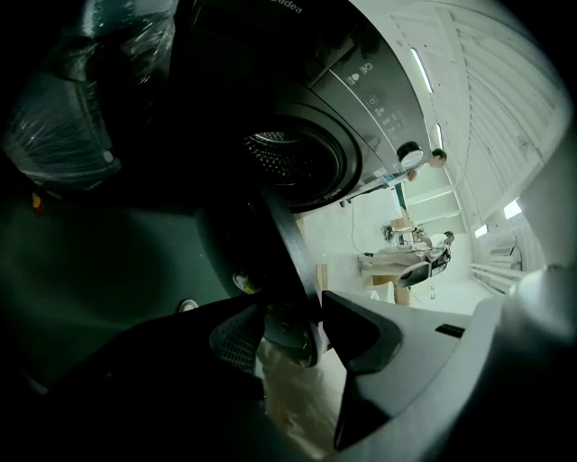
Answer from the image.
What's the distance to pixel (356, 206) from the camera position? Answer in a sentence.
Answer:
I'd estimate 2.43 m.
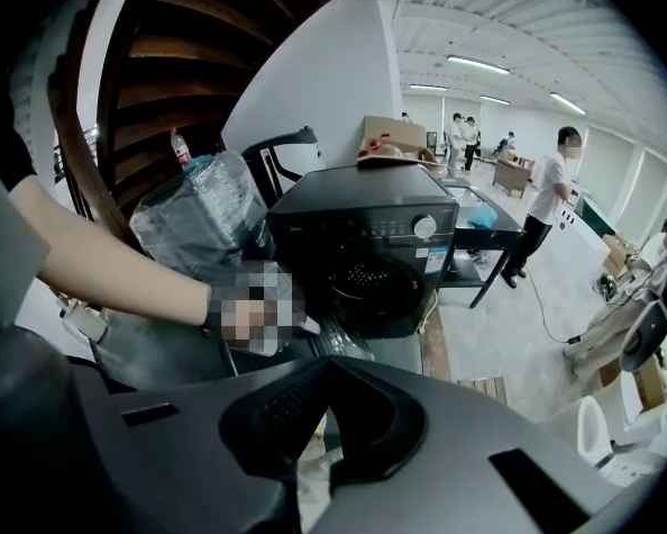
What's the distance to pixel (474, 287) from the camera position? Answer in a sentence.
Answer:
I'd estimate 1.09 m.
